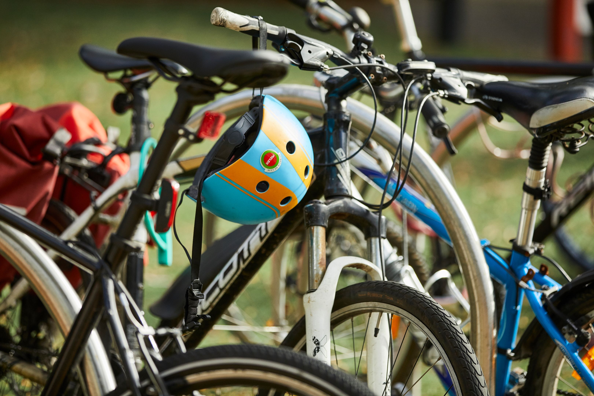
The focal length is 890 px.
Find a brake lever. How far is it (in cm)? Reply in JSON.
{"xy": [307, 51], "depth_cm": 130.0}
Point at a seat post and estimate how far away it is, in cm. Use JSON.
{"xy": [159, 161], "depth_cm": 120.3}
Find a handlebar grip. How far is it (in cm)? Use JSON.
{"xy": [246, 25], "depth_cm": 125.9}
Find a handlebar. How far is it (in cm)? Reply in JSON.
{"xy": [369, 64], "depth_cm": 133.6}
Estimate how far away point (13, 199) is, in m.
1.620
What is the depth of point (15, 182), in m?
1.634
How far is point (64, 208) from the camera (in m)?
1.735
